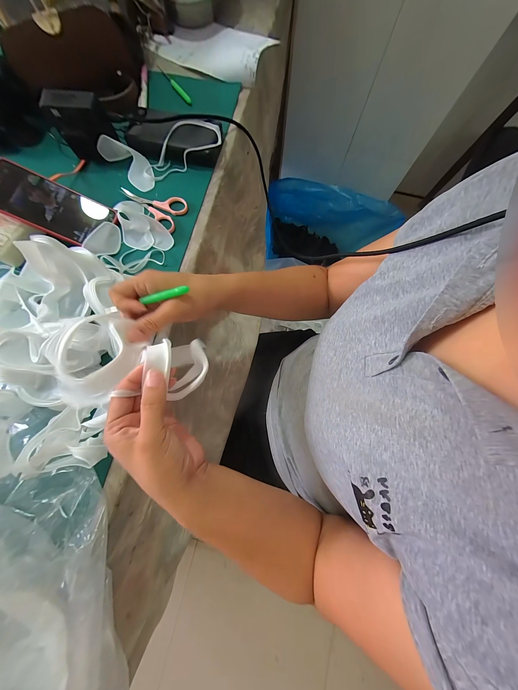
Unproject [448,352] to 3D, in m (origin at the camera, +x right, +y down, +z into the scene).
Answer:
(0.144, 0.006, 0.167)

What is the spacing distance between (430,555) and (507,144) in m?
1.32

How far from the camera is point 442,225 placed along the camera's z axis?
0.21 metres

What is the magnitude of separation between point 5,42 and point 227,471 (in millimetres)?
720

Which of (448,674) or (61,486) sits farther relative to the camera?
(61,486)

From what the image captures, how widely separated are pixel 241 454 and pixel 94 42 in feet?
2.40

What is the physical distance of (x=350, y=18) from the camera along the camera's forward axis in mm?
590

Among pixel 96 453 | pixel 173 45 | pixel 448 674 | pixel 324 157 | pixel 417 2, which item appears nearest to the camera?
pixel 448 674

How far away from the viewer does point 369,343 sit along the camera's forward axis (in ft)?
0.73

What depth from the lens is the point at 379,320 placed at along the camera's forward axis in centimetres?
21.8

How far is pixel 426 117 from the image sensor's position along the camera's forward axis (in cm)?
86.7

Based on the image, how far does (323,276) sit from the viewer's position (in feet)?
1.18

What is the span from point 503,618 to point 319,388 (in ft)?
0.56

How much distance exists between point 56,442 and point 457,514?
0.40 metres

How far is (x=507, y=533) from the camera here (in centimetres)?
11.6

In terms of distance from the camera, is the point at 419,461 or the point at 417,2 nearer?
the point at 419,461

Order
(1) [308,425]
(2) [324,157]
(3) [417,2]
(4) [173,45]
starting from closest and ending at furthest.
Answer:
(1) [308,425], (4) [173,45], (3) [417,2], (2) [324,157]

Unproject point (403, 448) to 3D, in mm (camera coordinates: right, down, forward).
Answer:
(108, 78, 164)

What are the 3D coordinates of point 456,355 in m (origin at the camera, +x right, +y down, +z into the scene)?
(0.145, 0.008, 0.162)

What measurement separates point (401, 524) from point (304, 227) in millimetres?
1228

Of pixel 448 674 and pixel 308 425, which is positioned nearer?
pixel 448 674

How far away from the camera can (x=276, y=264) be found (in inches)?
28.30

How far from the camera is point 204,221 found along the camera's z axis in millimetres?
364
